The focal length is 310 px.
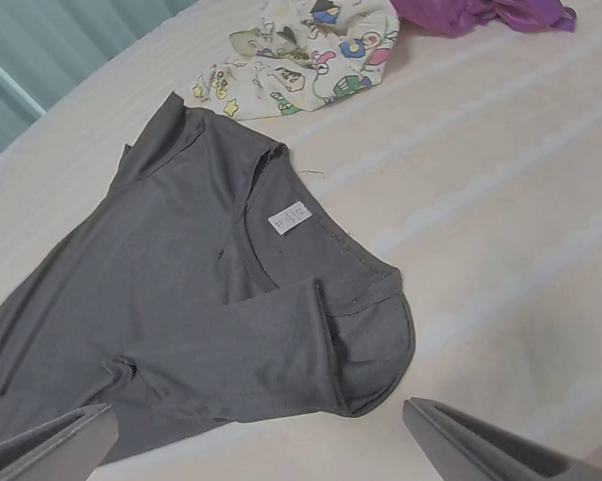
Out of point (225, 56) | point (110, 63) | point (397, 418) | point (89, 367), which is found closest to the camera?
point (397, 418)

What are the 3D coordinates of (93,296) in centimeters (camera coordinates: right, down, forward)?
(-22.3, 6.0, 29.1)

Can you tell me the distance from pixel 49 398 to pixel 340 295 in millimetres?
305

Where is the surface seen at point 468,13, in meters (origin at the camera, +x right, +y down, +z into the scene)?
(0.221, -0.285, 0.331)

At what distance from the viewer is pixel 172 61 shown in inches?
24.87

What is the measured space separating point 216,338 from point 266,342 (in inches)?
1.60

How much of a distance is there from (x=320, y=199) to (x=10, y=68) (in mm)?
1786

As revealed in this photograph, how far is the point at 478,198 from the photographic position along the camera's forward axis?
22.4 cm

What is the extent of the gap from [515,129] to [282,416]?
0.29 meters

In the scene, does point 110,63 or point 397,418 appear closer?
point 397,418

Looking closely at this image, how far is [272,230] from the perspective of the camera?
26.2 cm

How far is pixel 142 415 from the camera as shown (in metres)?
0.20

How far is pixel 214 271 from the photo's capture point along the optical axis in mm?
259

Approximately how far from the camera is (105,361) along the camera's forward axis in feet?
0.79

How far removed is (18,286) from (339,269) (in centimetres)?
47.1

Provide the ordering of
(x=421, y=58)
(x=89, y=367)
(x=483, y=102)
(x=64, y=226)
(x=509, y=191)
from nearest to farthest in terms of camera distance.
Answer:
(x=509, y=191) → (x=89, y=367) → (x=483, y=102) → (x=421, y=58) → (x=64, y=226)

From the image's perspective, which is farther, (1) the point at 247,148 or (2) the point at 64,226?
(2) the point at 64,226

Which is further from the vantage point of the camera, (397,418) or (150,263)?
(150,263)

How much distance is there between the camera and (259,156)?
30.8 cm

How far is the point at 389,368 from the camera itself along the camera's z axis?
0.584 feet

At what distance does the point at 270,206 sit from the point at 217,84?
225 millimetres

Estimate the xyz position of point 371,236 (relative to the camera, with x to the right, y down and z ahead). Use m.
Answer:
(0.053, -0.003, 0.236)

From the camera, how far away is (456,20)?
1.072ft
